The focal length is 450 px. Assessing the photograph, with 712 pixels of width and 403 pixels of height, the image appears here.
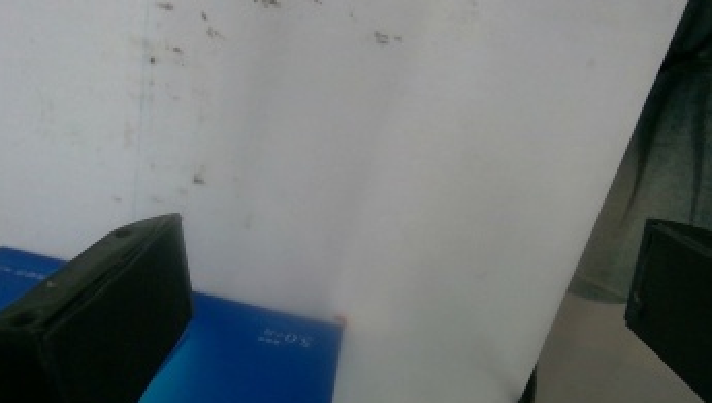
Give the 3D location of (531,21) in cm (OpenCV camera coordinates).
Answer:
(10.0, -10.2, 25.6)

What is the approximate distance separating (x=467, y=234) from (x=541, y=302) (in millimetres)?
74

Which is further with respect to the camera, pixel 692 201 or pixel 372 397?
pixel 692 201

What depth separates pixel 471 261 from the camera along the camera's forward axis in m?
0.299

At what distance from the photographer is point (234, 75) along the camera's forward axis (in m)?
0.271

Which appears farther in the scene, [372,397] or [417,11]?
[372,397]

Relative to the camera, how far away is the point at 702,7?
37.3cm

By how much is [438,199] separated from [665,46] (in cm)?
15.7

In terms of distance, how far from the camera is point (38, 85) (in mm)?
278

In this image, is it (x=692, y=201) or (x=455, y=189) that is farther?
(x=692, y=201)

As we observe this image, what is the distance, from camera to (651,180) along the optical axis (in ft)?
1.293

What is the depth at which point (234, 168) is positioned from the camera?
0.945ft

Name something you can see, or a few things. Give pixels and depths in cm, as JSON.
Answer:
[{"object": "blue box", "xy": [236, 370], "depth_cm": 24.9}]

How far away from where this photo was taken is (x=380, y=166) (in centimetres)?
28.3

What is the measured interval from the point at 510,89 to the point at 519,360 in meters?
0.191

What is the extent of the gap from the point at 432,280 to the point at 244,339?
0.421 ft

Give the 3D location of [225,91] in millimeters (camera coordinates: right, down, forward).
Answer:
(-79, -66, 274)

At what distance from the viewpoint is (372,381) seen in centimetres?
33.0
